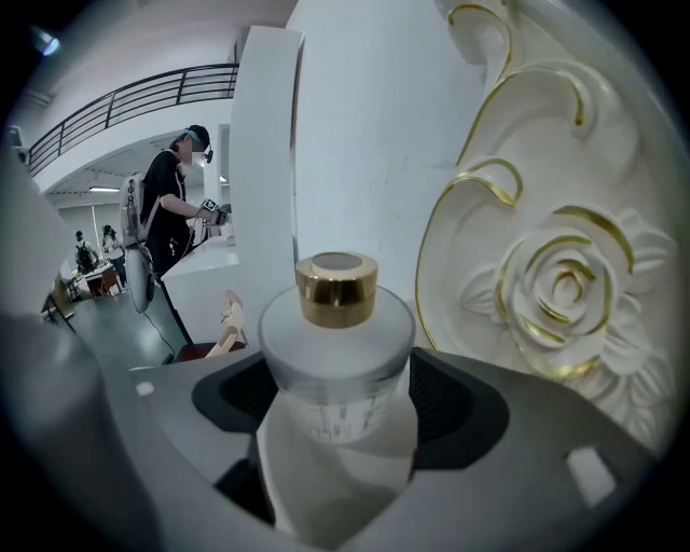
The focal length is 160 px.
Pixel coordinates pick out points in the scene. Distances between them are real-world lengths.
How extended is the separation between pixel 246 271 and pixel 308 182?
480 millimetres

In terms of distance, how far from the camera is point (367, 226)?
27.4 cm

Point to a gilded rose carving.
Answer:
(560, 281)

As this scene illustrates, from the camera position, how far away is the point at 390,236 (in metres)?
0.23

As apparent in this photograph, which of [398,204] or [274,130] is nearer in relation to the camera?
[398,204]

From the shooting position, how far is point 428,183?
0.16 metres

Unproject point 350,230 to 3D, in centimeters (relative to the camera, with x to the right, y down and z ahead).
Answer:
(1.1, -8.6, 32.4)

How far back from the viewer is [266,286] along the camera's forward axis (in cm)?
75.3

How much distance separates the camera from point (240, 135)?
0.48 m

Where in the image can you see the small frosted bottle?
(336, 362)

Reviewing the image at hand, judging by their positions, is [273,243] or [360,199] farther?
[273,243]

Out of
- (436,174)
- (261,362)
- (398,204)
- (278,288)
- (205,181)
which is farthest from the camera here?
(205,181)

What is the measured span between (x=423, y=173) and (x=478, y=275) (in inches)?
5.41

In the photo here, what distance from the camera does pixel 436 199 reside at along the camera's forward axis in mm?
153

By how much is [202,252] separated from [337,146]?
1.05m

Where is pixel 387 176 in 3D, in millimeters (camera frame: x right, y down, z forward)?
(59, -137, 207)

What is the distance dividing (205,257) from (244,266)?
0.34m

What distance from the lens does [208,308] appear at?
2.071ft

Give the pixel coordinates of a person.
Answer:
(174, 215)

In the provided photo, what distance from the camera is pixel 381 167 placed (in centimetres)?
21.4
